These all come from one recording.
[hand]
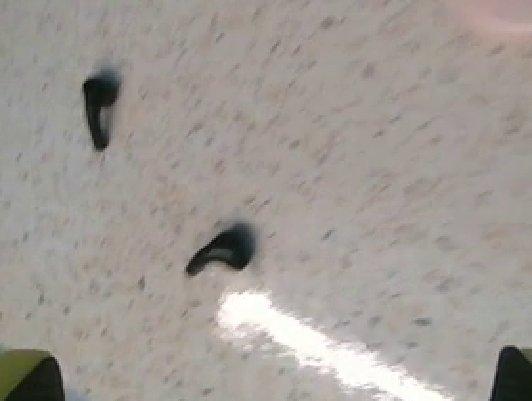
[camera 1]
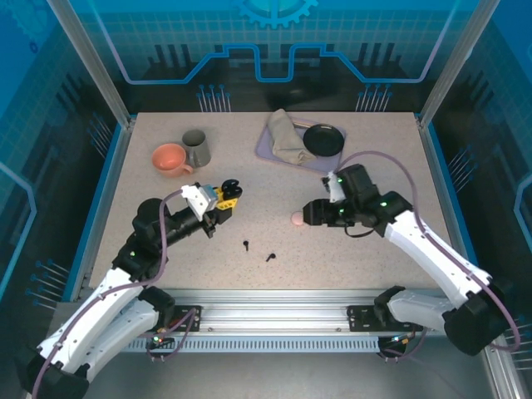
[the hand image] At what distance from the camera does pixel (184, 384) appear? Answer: 320 mm
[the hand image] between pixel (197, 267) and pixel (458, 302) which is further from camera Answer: pixel (197, 267)
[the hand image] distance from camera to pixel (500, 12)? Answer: 221 mm
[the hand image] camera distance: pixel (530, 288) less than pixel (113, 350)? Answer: yes
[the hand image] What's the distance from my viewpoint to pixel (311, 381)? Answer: 289 mm
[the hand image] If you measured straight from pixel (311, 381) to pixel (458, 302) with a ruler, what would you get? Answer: 66 mm
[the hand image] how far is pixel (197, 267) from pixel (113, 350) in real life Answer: 68 mm
